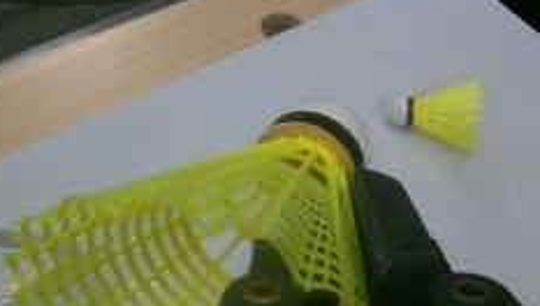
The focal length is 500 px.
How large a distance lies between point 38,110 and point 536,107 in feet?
1.578

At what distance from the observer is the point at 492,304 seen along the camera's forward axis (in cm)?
6.5

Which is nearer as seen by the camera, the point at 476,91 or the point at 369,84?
the point at 476,91

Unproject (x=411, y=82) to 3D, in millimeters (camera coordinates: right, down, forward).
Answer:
(143, -71, 506)

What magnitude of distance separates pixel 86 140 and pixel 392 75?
0.295m

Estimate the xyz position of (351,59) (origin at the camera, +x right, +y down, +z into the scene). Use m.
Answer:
(0.082, -0.094, 0.511)

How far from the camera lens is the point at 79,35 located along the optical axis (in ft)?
4.538

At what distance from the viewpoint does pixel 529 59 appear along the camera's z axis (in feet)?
1.813

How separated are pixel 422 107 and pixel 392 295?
0.399m

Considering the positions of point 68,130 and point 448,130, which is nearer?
point 68,130

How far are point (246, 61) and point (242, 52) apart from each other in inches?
0.50

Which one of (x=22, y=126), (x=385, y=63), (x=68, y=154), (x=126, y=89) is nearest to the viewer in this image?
(x=68, y=154)

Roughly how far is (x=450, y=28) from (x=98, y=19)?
1.135 metres

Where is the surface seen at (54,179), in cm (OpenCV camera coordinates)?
(-16.3, 2.1, 38.8)

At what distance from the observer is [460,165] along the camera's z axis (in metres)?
0.455

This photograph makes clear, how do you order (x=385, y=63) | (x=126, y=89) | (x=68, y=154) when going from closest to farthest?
(x=68, y=154)
(x=126, y=89)
(x=385, y=63)

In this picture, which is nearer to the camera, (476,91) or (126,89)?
(476,91)

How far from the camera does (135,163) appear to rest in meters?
0.406

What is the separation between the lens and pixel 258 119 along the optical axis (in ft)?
1.473

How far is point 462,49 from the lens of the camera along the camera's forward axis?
54.4 centimetres

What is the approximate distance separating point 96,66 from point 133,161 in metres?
0.127

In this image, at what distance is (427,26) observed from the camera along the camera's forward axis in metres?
0.556

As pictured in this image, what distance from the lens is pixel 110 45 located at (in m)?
0.500
